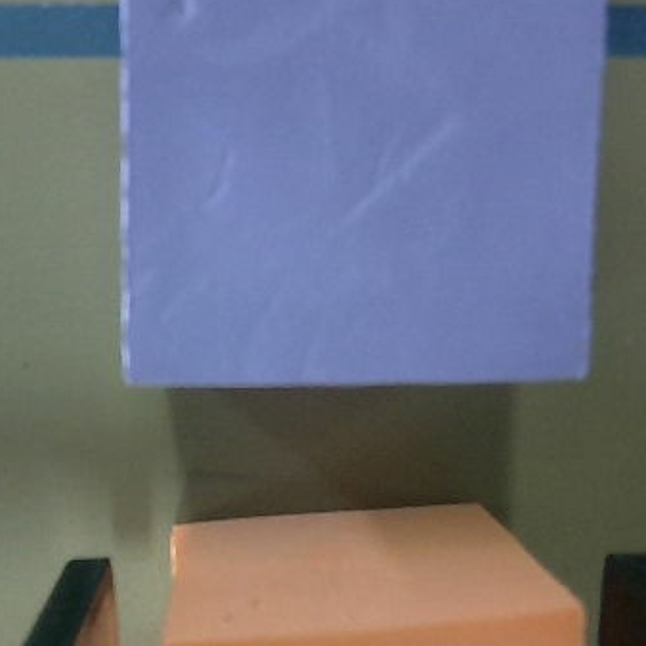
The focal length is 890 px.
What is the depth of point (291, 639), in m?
0.120
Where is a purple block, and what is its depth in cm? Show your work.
Position in the image: (362, 94)
Endpoints: (125, 149), (597, 149)
Apparent span = 597 - 125 = 472 px
Real span ~ 6.0 cm
Distance from the camera = focal length * real span / apparent span = 890 * 6.0 / 472 = 11.3 cm
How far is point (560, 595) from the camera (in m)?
0.128
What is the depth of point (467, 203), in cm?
11.5
